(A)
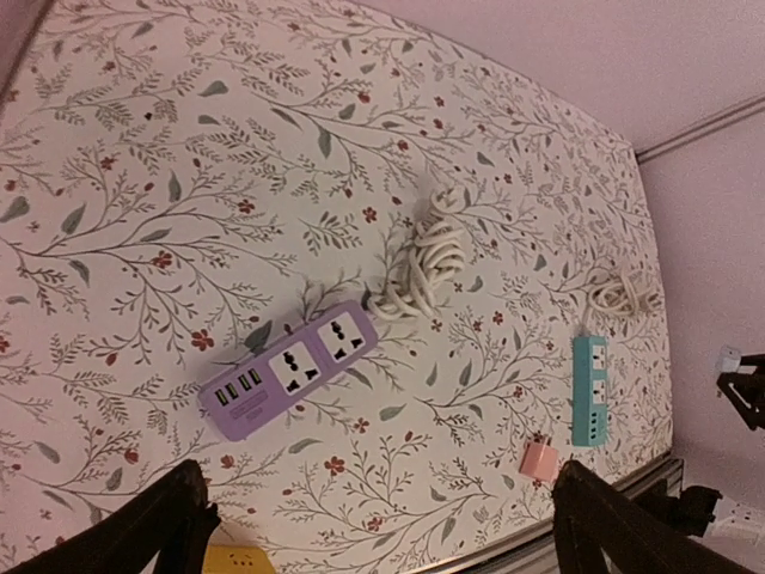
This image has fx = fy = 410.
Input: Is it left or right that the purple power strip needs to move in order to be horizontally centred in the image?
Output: Right.
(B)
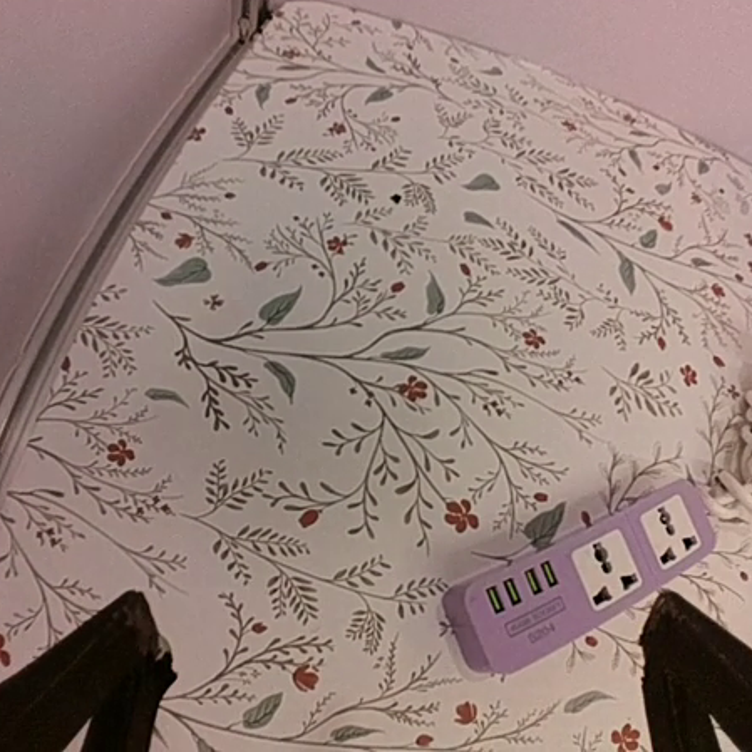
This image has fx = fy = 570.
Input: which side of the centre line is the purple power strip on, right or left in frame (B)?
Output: Right.
